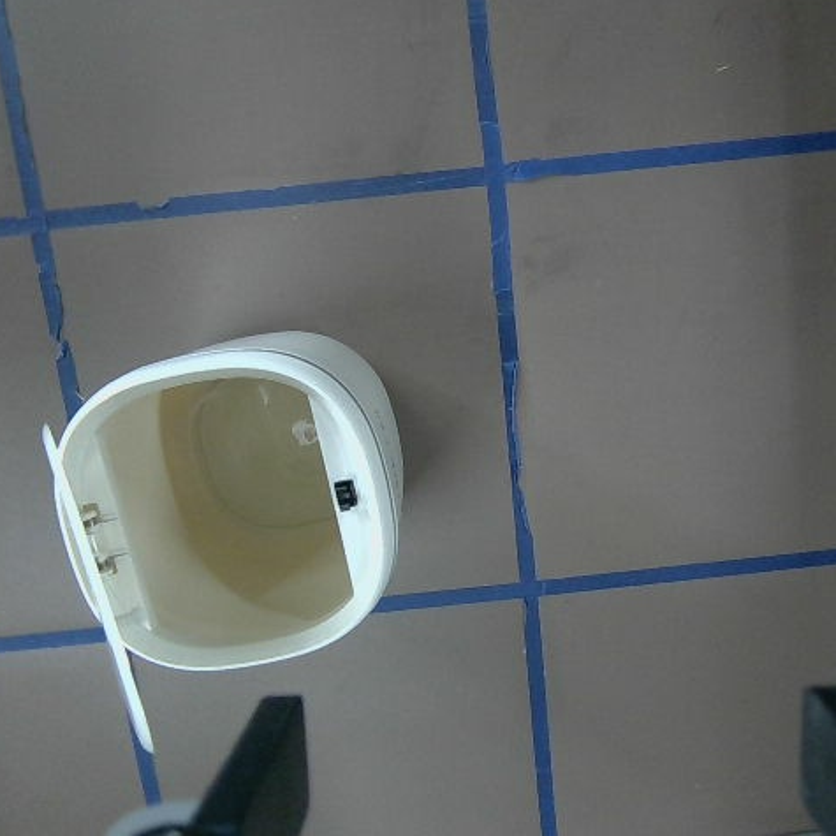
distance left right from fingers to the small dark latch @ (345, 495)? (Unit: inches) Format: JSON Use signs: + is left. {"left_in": 2.8}
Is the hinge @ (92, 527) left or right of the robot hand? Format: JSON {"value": "left"}
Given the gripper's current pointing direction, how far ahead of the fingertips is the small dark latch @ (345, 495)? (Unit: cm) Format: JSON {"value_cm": 17.0}
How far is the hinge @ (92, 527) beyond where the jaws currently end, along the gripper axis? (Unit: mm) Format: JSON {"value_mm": 164}
